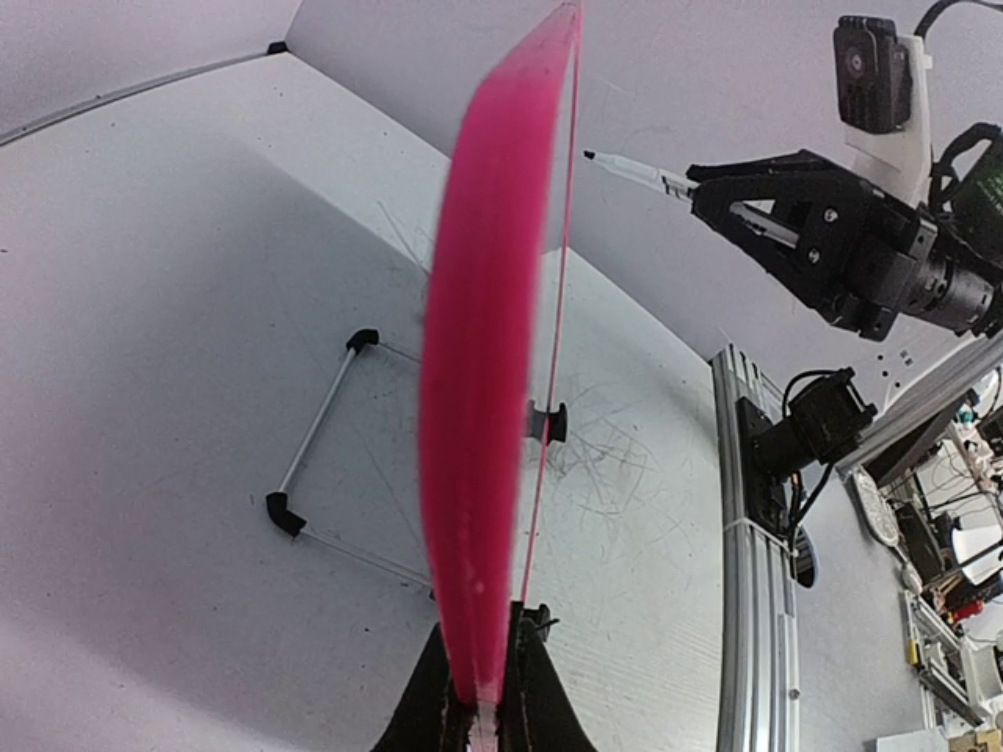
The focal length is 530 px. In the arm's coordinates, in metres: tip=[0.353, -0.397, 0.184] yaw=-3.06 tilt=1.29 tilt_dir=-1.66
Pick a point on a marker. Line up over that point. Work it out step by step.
Marker: pixel (655, 179)
Where the gripper would land: (288, 712)
Offset right in the picture ≈ 0.057 m
Offset up in the picture ≈ 0.181 m
Picture right, in the arm's axes = (cos(yaw), sin(yaw)) = (cos(-3.06), sin(-3.06)) = (-0.997, -0.082)
Picture up, in the arm's axes = (-sin(yaw), cos(yaw)) = (0.082, -0.997)
Move = offset right * picture right + offset up * picture up = 0.057 * (-0.997, -0.082) + 0.181 * (0.082, -0.997) = (-0.042, -0.185) m
Target = tip + move = (0.353, -0.397) + (-0.042, -0.185) = (0.311, -0.582) m
Distance to move = sqrt((-0.042)^2 + (-0.185)^2) = 0.190 m
Lined up before moving (within 0.02 m)? 0.190 >= 0.02, so no
